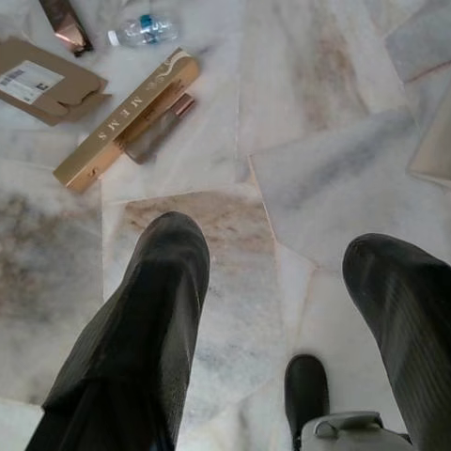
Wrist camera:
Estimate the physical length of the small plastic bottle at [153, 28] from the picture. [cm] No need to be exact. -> 15 centimeters
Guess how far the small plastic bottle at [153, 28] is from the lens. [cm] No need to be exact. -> 79 centimeters
